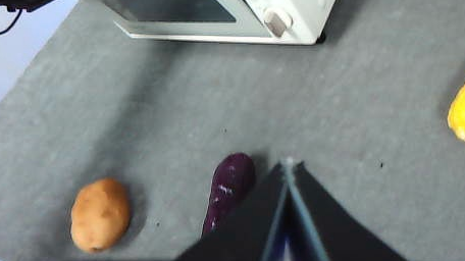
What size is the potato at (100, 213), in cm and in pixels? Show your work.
Actual size ~ 8.2 cm
Edge pixels: (100, 179), (100, 250)
Apparent size = 250 - 179 = 71 px
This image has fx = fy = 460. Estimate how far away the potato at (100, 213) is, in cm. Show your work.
Depth = focal length * actual size / apparent size = 460 * 8.2 / 71 = 53.1 cm
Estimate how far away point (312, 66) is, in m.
0.59
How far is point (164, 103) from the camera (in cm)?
67.1
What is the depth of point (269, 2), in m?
0.51
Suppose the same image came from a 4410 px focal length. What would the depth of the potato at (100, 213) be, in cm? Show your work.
Depth = focal length * actual size / apparent size = 4410 * 8.2 / 71 = 509.3 cm
